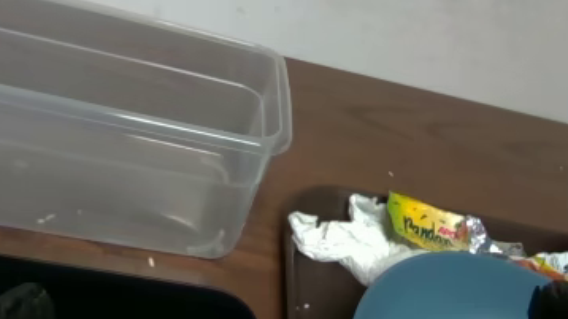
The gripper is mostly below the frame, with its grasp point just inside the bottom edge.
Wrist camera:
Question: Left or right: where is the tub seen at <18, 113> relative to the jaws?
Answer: Left

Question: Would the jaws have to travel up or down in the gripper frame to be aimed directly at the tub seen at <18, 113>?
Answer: Down

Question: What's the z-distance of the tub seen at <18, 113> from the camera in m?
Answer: 0.247 meters

